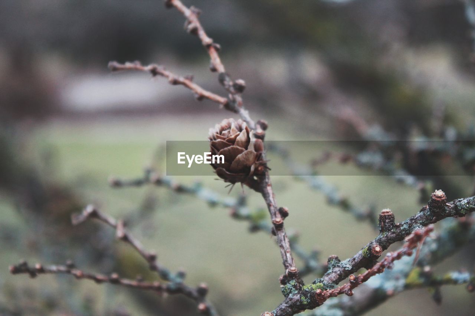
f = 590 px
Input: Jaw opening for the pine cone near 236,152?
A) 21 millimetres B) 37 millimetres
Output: A)
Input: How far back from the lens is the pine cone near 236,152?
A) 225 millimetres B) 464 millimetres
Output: A)
